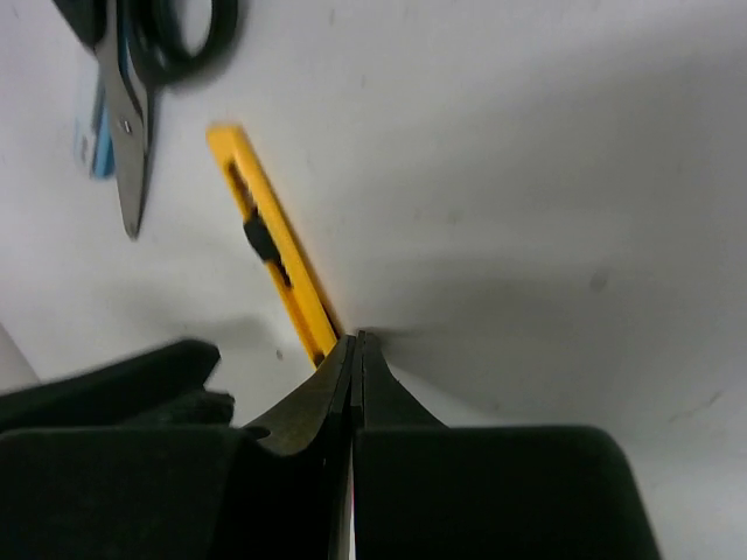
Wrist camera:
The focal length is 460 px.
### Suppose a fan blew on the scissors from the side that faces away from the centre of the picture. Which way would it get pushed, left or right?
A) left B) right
B

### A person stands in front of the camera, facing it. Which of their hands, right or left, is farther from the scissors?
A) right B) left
B

